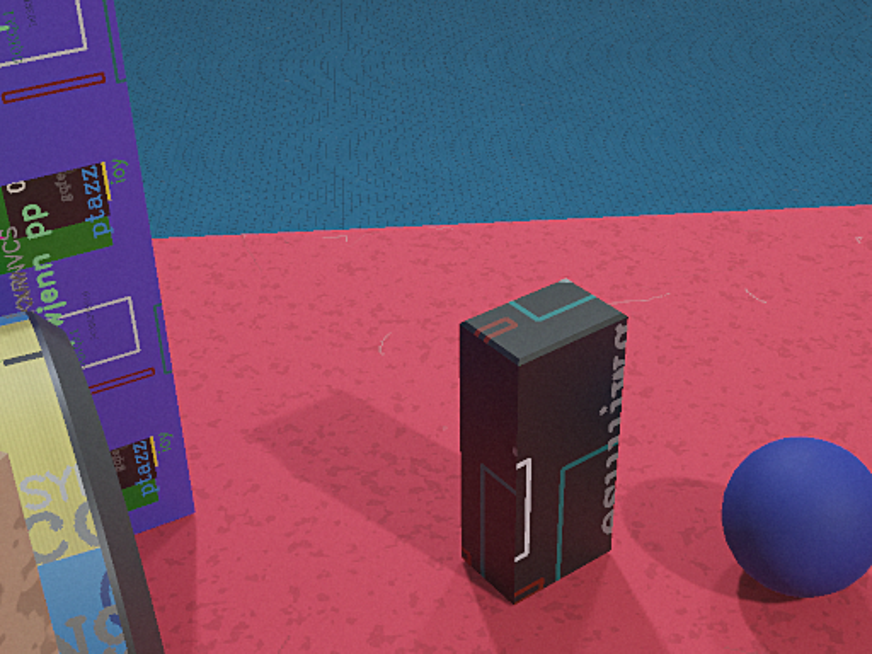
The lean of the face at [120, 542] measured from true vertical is 29°.
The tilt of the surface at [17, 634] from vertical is 0°.
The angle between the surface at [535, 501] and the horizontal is 90°.
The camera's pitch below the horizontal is 33°.
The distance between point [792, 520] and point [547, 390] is 54 millimetres.
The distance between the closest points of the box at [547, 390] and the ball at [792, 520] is 21 millimetres.
